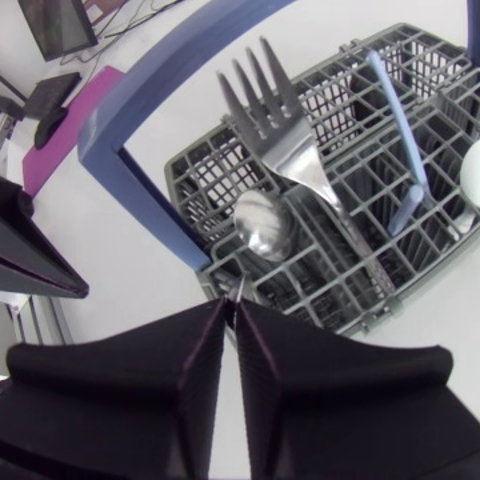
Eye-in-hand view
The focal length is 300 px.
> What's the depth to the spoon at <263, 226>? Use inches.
4.9 in
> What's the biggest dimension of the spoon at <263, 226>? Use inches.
1.3 in
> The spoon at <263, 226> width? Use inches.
0.9 in
